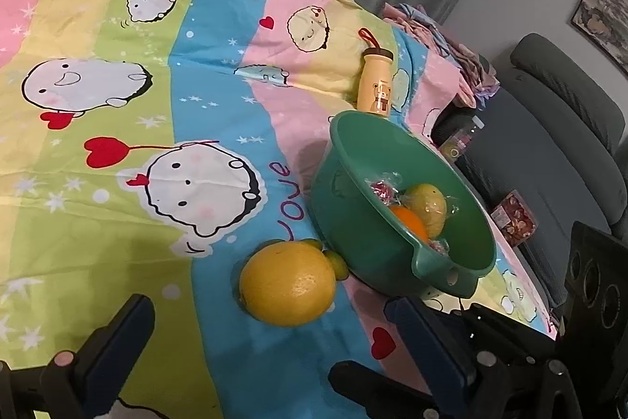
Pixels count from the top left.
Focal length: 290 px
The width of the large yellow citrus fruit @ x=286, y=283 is 6 cm.
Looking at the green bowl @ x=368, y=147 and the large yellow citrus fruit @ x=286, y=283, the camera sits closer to the large yellow citrus fruit.
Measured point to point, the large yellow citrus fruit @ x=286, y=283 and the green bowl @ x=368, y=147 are 22 cm apart.
